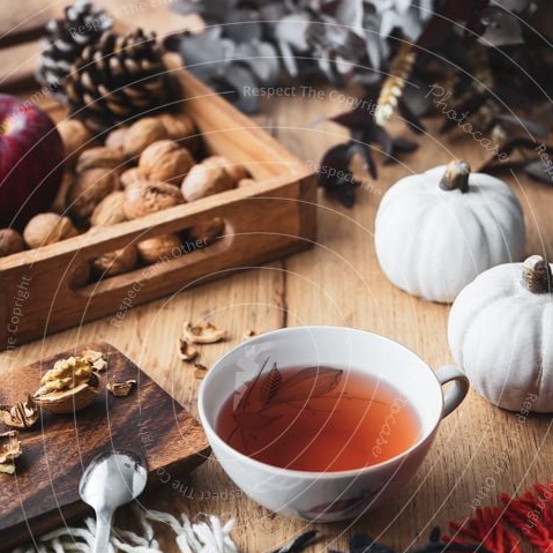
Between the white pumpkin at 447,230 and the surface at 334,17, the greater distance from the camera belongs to the surface at 334,17.
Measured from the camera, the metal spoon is 737 mm away.
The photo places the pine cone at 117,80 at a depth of 1035 mm.
